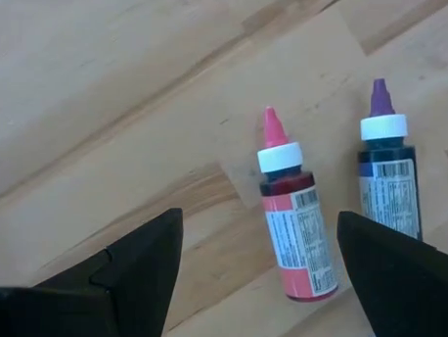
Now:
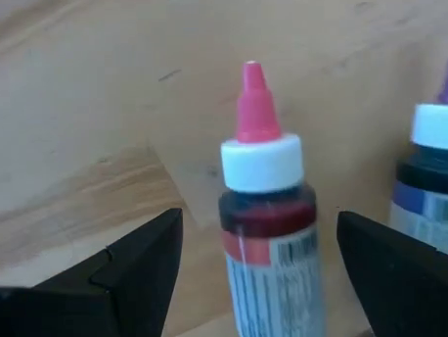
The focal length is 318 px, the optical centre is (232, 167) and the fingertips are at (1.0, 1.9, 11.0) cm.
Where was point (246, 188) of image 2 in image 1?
[273, 169]
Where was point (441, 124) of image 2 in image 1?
[374, 127]
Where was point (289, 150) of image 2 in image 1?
[293, 147]
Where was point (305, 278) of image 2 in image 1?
[313, 216]
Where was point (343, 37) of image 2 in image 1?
[315, 92]
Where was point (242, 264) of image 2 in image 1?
[276, 213]
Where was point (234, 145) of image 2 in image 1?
[264, 150]
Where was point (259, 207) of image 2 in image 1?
[281, 177]
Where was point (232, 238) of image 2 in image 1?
[268, 200]
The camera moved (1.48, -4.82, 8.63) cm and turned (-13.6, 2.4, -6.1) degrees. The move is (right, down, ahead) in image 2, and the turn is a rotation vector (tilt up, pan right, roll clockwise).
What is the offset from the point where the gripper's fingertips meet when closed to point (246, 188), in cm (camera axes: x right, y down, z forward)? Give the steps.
Match in image 1: (273, 169)
Lens distortion: small
Without the rotation = (273, 169) rotated by (13.6, -2.4, 6.1) degrees = (264, 96)
Parallax in y = 96 − 188 = -92 px
Pixels from centre = 96 − 167 = -71 px
Depth = (focal length × move down − pixels from centre × move ahead) / parallax = (318 × (-4.82) − (-71) × 8.63) / (-92) = (-1532.76 − (-612.73)) / (-92) = -920.03 / (-92) = 10.0 cm
Right of the camera = (x − centre x) × depth / focal length = (246 − 232) × 10.0 / 318 = 0.4 cm
Down from the camera = (y − centre y) × depth / focal length = (188 − 167) × 10.0 / 318 = 0.7 cm
From the fingertips = (right, down, depth) − fingertips = (0.4, 0.7, 10.0) − (1.0, 1.9, 11.0) = (-0.6, -1.2, -1.0) cm
Would the fingertips close on that exact spot? maybe
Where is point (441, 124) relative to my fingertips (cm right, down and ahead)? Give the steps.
Match in image 1: (374, 127)
Lens distortion: small
Without the rotation = (374, 127) rotated by (13.6, -2.4, 6.1) degrees = (373, 64)
Parallax in x = 373 − 441 = -68 px
Pixels from centre = 373 − 232 = 141 px
Depth = (focal length × move right − pixels from centre × move ahead) / parallax = (318 × 1.48 − 141 × 8.63) / (-68) = (470.64 − 1216.83) / (-68) = -746.19 / (-68) = 11.0 cm
Right of the camera = (x − centre x) × depth / focal length = (441 − 232) × 11.0 / 318 = 7.2 cm
Down from the camera = (y − centre y) × depth / focal length = (124 − 167) × 11.0 / 318 = -1.5 cm
From the fingertips = (right, down, depth) − fingertips = (7.2, -1.5, 11.0) − (1.0, 1.9, 11.0) = (6.2, -3.4, 0.0) cm
Would the fingertips close on that exact spot? no
